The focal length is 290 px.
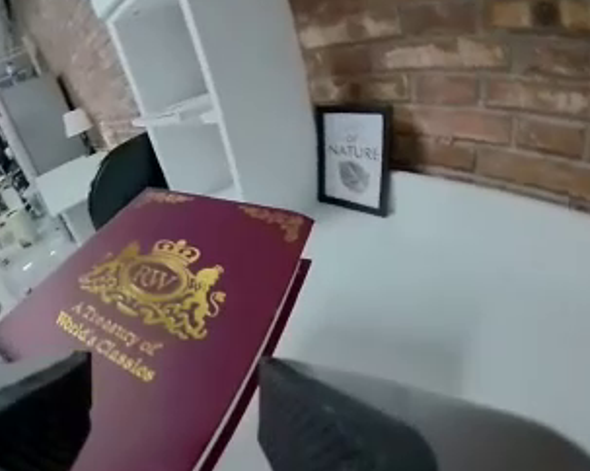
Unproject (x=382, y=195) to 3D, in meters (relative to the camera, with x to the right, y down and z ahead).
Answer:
(0.165, -0.072, 0.586)

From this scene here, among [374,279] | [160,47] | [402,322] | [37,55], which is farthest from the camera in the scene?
[37,55]

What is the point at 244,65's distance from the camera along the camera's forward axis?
1.406 feet

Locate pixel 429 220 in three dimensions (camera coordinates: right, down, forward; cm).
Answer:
(24.5, -2.4, 56.6)

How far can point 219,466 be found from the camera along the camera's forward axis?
26.0 centimetres

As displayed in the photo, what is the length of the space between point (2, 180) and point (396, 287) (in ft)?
11.887

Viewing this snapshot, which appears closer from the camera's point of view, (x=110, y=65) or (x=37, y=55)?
(x=110, y=65)

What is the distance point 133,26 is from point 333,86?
0.451m

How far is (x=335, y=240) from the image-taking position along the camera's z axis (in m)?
0.564

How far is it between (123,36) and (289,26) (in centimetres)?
34.2

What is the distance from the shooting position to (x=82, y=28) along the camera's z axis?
3.520 feet

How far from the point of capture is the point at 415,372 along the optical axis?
344 mm

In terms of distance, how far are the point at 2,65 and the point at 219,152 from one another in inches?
113.81

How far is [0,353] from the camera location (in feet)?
0.358

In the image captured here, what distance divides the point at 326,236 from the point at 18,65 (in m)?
3.232

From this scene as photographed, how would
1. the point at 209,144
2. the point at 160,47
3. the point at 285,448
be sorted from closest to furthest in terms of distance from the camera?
the point at 285,448 → the point at 160,47 → the point at 209,144

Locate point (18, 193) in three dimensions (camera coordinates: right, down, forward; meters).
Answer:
(-2.729, -0.416, 2.077)

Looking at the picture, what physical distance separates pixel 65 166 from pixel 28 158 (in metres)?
0.421

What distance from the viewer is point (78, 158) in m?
1.765

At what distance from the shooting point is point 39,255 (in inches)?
78.25

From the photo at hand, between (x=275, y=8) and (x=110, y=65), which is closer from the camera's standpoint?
(x=275, y=8)

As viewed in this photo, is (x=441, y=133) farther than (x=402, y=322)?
Yes

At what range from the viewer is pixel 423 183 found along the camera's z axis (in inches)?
21.55
